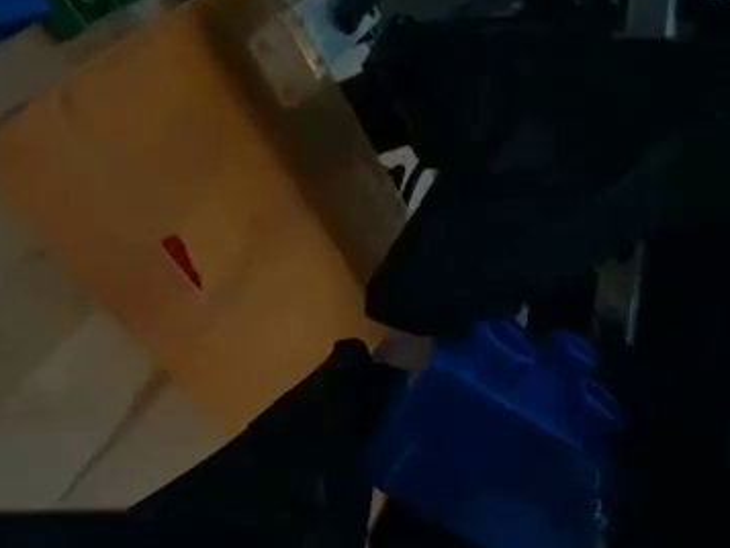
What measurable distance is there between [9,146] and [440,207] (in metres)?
0.255

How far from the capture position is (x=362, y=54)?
0.543 meters

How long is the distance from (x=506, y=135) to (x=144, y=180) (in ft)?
0.900

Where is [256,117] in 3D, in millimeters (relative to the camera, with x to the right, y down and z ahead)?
(-70, -103, 442)

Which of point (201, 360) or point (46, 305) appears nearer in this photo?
point (46, 305)

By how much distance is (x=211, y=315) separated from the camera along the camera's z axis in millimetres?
382

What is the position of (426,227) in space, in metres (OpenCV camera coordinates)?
(0.010, -0.007, 0.102)

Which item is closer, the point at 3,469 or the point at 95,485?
the point at 3,469

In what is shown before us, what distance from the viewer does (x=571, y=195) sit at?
0.105 m

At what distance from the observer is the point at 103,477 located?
0.316m

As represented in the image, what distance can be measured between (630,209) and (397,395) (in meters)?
0.053

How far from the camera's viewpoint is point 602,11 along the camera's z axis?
14.2 cm

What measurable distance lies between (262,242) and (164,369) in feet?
0.361

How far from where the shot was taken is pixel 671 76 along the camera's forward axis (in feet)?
0.372

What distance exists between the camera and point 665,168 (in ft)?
0.361

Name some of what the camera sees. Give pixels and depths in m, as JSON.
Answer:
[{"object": "blue brick", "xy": [495, 432], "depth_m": 0.084}]

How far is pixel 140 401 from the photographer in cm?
33.9
